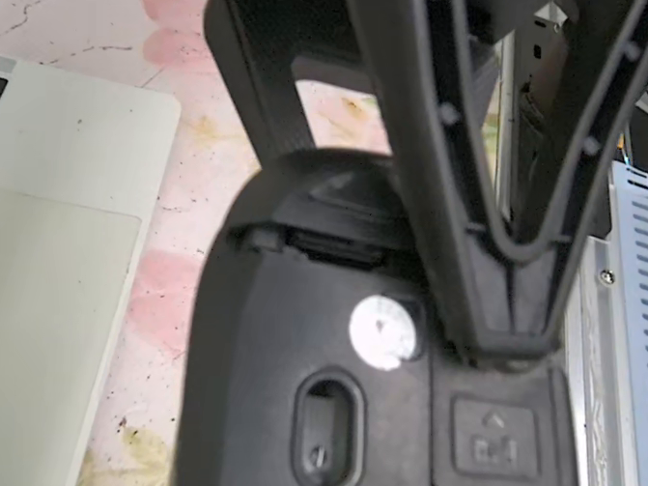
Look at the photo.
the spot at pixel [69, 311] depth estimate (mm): 319
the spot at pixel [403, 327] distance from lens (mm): 90
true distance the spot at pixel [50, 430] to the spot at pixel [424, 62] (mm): 261
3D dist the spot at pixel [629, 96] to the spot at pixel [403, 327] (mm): 48
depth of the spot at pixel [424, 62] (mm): 85
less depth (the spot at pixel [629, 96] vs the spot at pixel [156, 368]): spot at pixel [629, 96]
